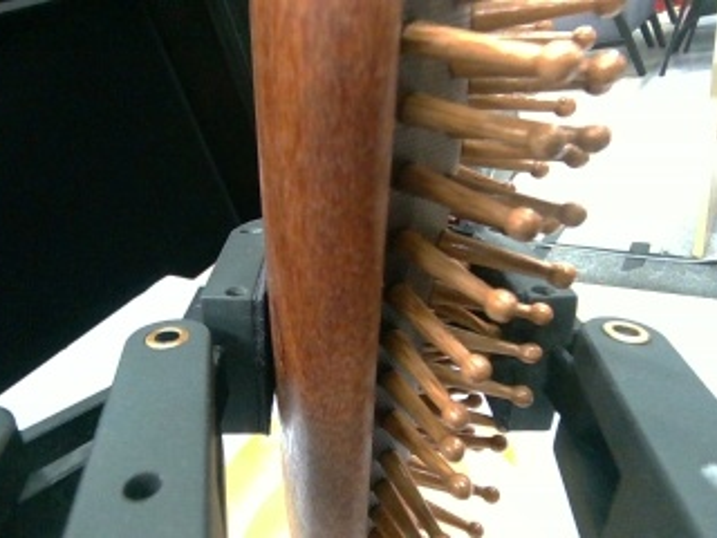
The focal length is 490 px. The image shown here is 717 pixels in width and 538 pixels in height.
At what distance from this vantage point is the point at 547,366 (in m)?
0.09

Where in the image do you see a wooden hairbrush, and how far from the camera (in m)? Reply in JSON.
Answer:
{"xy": [326, 225], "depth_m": 0.061}

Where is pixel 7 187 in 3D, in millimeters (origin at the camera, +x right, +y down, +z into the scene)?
(-701, -164, 931)

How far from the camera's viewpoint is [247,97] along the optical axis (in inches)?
51.46

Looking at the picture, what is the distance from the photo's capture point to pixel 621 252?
1.51 meters

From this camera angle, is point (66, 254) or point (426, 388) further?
point (66, 254)

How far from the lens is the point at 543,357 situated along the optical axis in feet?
0.28

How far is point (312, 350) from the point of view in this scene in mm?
71

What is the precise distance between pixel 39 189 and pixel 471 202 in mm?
1146

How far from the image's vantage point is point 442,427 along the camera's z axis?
3.21 inches

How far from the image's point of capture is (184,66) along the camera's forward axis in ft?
3.79

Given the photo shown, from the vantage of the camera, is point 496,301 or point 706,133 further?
point 706,133

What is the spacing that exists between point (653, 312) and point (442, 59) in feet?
1.02

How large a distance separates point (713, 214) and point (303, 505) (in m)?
1.71

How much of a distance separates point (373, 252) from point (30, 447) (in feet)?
0.17

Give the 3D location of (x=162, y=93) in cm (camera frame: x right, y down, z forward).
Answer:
(-46.7, -41.9, 113.2)

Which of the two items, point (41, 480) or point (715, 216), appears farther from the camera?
point (715, 216)

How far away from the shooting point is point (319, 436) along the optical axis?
0.08m
